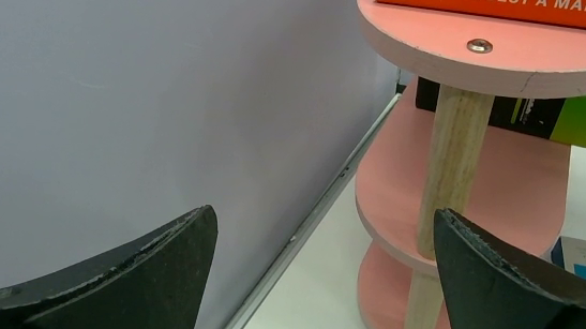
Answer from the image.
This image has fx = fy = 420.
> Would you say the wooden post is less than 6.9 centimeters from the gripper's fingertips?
nope
